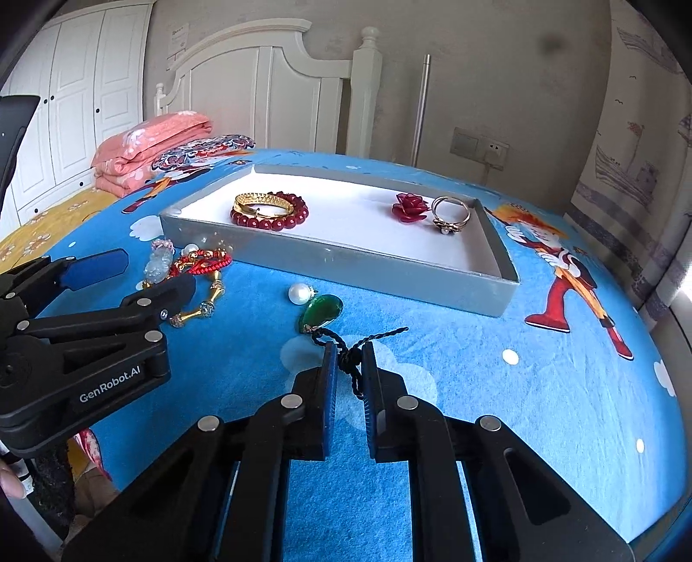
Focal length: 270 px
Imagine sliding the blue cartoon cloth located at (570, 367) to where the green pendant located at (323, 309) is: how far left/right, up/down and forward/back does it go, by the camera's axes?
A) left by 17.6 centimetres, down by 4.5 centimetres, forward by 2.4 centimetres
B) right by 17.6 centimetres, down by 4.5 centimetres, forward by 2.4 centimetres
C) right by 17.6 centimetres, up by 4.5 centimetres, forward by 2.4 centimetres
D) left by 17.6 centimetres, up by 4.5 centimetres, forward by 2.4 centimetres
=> D
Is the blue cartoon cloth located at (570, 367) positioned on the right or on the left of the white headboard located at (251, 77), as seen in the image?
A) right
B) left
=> A
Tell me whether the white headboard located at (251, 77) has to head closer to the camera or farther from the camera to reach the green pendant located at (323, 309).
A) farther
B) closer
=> B
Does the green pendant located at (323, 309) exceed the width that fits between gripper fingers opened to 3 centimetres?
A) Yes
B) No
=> B
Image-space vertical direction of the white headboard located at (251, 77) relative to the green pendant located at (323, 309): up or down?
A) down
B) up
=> B
